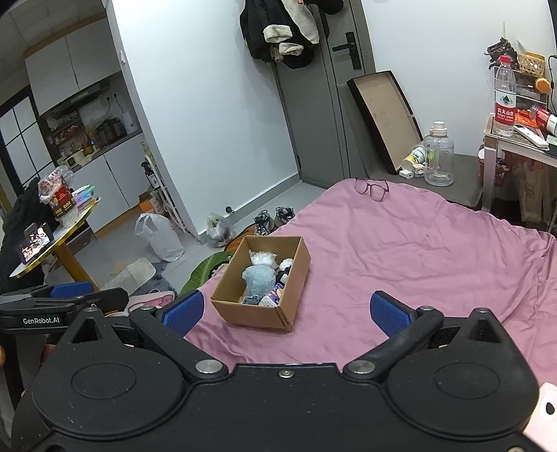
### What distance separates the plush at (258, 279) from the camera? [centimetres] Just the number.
54.9

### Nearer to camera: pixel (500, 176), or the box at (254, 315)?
box at (254, 315)

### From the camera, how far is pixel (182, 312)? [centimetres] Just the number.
10.3

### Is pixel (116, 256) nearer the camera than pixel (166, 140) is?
no

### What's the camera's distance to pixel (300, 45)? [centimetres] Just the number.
113.1

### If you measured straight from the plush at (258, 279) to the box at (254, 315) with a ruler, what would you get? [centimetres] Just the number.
8.7

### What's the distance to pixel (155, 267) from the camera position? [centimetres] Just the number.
157.4

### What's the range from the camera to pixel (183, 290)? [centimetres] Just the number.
133.7

